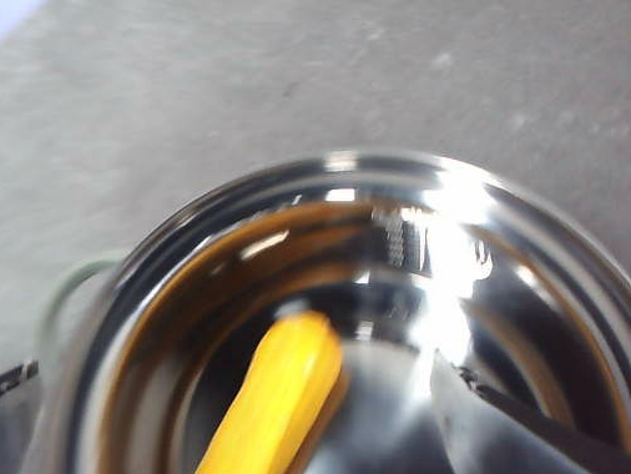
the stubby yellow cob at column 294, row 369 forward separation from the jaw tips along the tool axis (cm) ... 11.7
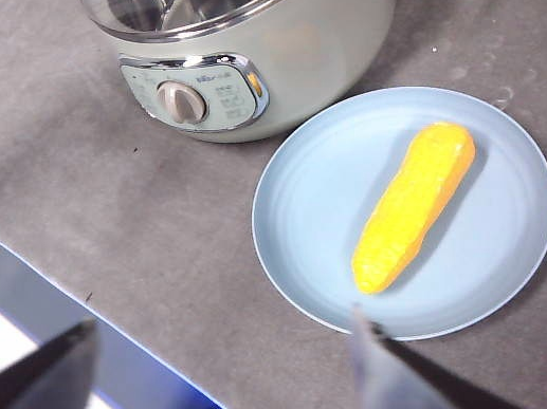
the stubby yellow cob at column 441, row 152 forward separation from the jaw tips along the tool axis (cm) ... 20.3
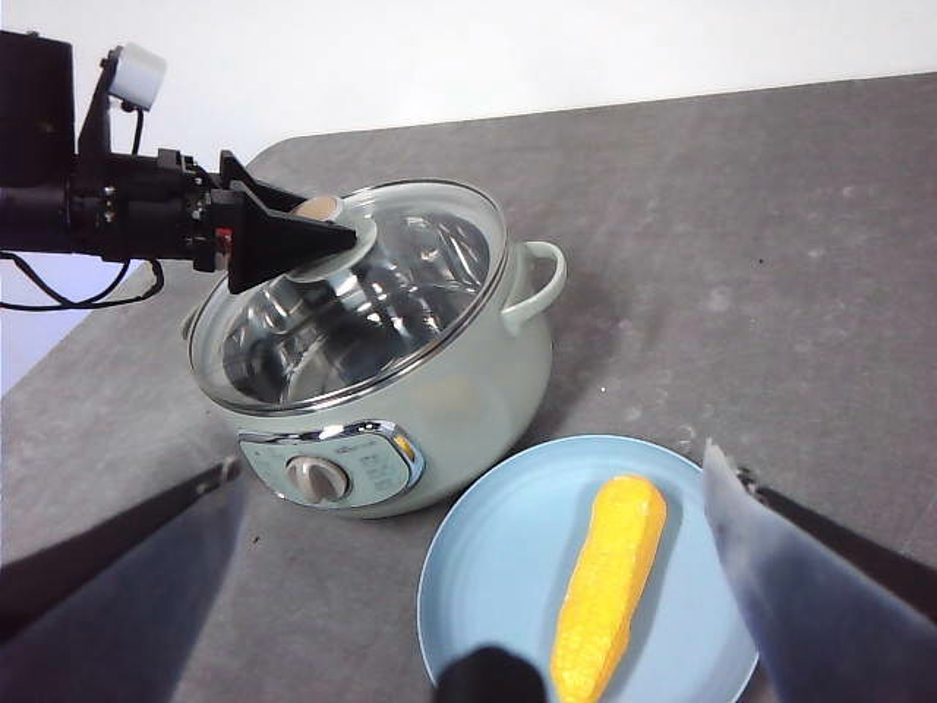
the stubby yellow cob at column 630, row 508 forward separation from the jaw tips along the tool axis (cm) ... 20.5
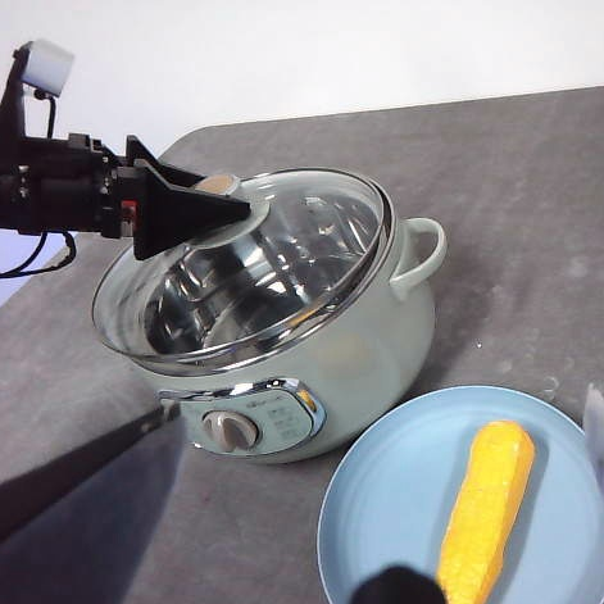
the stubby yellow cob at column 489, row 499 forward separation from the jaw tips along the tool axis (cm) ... 17.9
